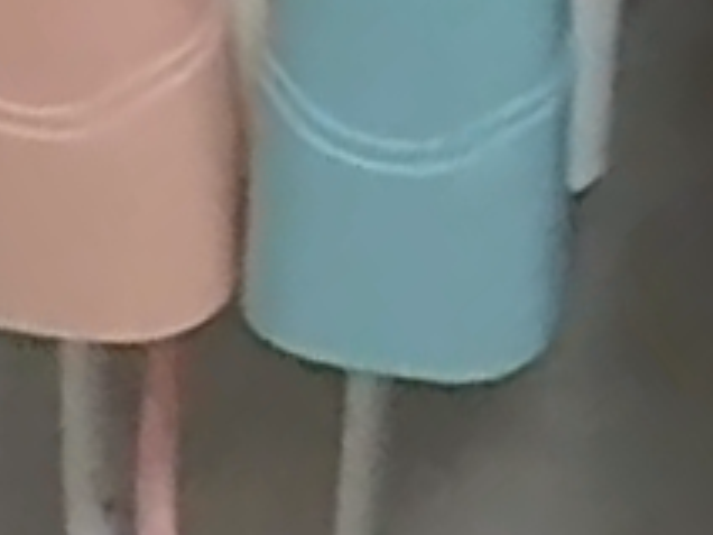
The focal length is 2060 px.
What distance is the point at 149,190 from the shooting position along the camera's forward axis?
0.429 metres

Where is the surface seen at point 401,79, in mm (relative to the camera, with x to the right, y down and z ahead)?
(8, -35, 387)

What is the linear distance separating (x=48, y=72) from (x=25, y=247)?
0.152 feet

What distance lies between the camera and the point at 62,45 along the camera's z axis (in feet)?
1.338

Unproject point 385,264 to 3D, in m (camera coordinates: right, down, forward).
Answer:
(0.006, -0.001, 0.409)

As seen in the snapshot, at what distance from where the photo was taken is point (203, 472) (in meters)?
0.651

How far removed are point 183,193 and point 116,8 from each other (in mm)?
46

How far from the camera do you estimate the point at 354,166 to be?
39.9 cm

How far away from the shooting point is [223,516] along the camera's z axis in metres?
0.652

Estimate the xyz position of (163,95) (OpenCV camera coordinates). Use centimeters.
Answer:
(-3.9, -3.4, 41.5)

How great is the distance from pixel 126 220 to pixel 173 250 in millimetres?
13

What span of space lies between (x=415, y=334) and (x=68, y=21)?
0.093 m

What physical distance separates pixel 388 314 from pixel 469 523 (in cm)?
24.5

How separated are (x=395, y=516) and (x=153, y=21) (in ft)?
0.948

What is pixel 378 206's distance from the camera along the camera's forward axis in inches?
15.84

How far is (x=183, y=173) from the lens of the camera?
0.428 meters

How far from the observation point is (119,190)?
1.407ft

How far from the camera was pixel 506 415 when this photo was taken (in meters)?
0.615
